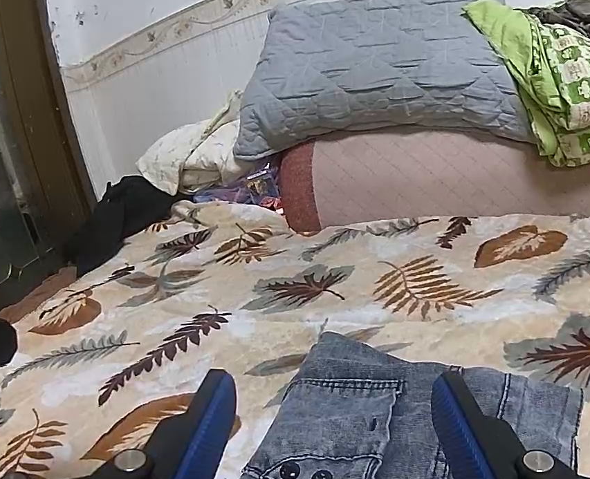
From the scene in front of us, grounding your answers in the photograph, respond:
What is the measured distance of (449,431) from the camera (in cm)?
9.6

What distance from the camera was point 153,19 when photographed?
1.16 metres

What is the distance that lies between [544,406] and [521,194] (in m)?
0.48

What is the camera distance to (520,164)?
64.4 cm

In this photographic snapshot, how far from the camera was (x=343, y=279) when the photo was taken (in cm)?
61.1

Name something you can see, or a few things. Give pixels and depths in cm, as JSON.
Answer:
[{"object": "pants", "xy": [391, 476], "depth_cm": 23.1}]

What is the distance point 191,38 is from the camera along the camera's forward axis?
1128mm

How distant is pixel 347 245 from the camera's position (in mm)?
720

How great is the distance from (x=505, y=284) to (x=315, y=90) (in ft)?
1.64

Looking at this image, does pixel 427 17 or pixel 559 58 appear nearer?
pixel 559 58

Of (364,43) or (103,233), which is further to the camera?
(103,233)

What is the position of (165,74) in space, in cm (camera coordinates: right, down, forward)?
(-40.8, -51.3, 121.3)

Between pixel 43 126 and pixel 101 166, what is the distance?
0.28m

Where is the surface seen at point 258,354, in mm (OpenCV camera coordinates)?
(-44, 133, 481)

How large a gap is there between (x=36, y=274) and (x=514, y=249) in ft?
4.47

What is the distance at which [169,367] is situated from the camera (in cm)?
48.9

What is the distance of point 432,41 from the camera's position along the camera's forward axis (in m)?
0.70
